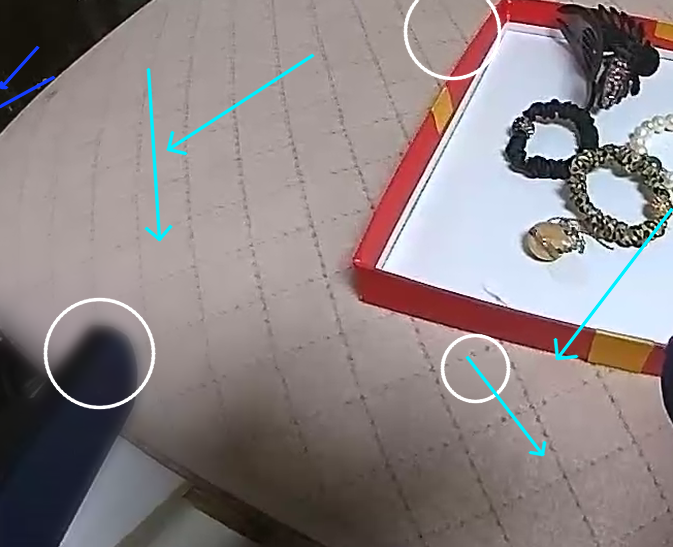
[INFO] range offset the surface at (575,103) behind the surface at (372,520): 11 cm.
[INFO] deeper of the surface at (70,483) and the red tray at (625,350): The red tray at (625,350).
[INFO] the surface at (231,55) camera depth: 47 cm.
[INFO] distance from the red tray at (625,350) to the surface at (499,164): 14 cm.
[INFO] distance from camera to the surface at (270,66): 45 cm.
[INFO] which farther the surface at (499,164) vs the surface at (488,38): The surface at (488,38).
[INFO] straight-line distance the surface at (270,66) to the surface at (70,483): 40 cm.
